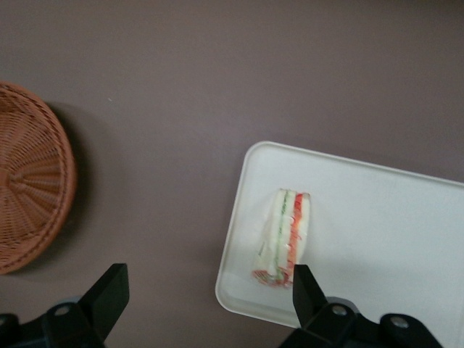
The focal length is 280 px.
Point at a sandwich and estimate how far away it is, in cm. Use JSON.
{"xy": [286, 238], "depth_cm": 40.2}
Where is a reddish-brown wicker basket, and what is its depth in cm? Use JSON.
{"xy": [28, 196], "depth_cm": 45.0}
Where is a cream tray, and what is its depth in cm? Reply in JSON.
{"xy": [384, 239], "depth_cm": 41.7}
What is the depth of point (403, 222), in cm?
41.6
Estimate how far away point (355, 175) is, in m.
0.424
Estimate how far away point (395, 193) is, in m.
0.418
